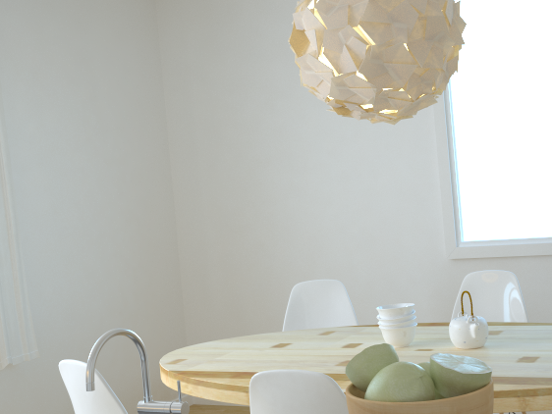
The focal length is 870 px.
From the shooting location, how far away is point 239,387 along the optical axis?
297 cm

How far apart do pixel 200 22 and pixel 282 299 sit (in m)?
1.85

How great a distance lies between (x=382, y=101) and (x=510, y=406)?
3.69 ft

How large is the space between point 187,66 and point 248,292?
1.52m

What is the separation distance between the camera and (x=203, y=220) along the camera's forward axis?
225 inches

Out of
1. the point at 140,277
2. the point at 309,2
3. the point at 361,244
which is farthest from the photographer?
the point at 140,277

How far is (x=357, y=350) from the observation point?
3.35 metres

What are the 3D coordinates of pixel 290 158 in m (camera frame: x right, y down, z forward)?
(0.09, -0.30, 5.36)

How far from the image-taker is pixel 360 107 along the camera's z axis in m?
3.05

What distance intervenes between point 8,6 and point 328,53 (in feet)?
7.98

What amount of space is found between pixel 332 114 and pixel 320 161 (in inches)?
11.6

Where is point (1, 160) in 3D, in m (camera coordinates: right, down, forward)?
(-1.38, -0.24, 4.56)

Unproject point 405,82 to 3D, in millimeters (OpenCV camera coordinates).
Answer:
(441, -425, 2943)

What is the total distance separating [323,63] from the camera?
2959 mm

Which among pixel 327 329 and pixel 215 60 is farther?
pixel 215 60

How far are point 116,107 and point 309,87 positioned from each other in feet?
8.29

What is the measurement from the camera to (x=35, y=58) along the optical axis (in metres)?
4.87

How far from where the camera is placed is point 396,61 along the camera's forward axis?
290 centimetres

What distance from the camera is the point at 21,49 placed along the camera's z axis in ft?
15.7

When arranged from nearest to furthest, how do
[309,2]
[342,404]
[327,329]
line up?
1. [342,404]
2. [309,2]
3. [327,329]

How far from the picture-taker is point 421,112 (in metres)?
4.90

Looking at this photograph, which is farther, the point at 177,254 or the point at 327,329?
the point at 177,254
